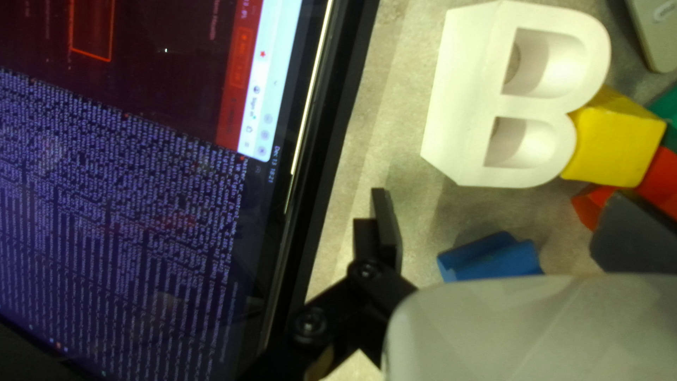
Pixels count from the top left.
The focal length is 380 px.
Between the yellow block located at (614, 141) and the screen located at (141, 212), the one that comes first in depth is the yellow block.
The real-world distance between the screen located at (141, 212) and the yellow block located at (614, 141) is approximately 21.4 cm.
The depth of the surface at (88, 307) is 21.8 cm.
In camera coordinates, the surface at (428, 155) has a depth of 17.2 cm.
The distance of the surface at (428, 155) from the surface at (331, 249) is about 6.7 cm.
The depth gap between the surface at (451, 315) and the farther surface at (265, 260) is 9.2 cm.
